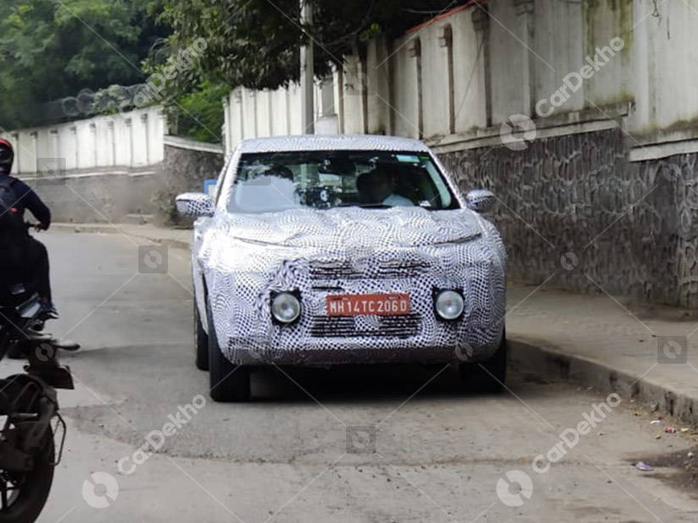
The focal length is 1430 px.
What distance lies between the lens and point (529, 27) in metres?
16.4

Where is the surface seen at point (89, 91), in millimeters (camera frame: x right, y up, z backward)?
(-9905, 6480, -54481)

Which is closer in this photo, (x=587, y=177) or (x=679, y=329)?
(x=679, y=329)

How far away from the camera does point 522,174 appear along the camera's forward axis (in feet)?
54.9

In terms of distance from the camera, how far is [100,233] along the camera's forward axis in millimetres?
42180

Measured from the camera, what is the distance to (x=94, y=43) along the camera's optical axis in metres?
54.9

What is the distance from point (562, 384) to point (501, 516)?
4.00 meters

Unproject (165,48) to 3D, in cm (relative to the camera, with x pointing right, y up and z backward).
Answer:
(-548, 638, -4276)

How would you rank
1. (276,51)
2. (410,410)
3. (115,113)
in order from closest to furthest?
(410,410) < (276,51) < (115,113)

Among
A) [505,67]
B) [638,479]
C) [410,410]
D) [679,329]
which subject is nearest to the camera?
[638,479]

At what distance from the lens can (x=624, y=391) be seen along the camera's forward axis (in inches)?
360

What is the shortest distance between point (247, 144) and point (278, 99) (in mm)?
24899

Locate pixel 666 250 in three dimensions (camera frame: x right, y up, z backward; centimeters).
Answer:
(294, 10, -1321)

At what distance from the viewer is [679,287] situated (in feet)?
42.4

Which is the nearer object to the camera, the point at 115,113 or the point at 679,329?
the point at 679,329

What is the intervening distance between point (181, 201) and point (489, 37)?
343 inches

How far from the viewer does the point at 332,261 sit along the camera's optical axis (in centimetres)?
864

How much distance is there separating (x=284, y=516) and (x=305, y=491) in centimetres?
49

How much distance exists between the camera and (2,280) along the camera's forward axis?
5.26m

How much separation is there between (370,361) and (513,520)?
2.90 metres

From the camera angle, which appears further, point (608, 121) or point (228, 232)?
point (608, 121)

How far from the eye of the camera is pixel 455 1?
20755 mm

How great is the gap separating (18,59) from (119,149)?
691cm
